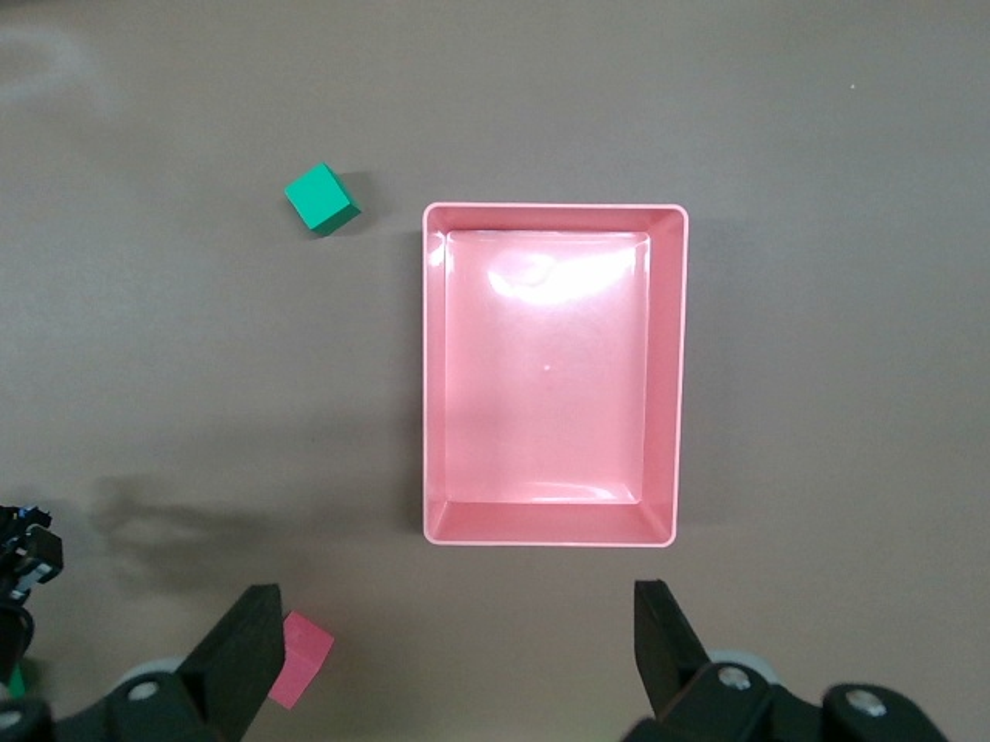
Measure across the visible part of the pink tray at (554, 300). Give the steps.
Real span ~ 32.4 cm
Edge pixels: (551, 545), (556, 205)
Apparent span = sqrt((556 - 551)**2 + (545 - 205)**2) = 340 px
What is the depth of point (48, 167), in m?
0.638
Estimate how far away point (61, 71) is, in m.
0.628
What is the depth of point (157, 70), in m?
0.626
